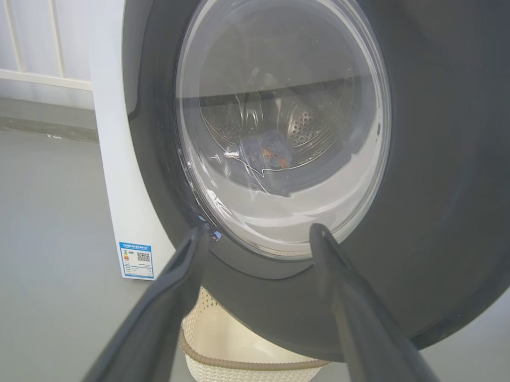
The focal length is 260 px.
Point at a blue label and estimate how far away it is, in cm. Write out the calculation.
Position in the image: (137, 260)
Endpoints: (121, 262), (152, 259)
Apparent size = √((152 - 121)² + (262 - 259)²) = 31 px
Physical size ≈ 6.8 cm
Distance = focal length · physical size / apparent size = 260 · 6.8 / 31 = 57.0 cm
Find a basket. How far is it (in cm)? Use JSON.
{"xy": [224, 351], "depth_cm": 50.7}
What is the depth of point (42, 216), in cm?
72.6
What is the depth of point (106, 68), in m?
0.380
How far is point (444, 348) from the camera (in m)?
0.579
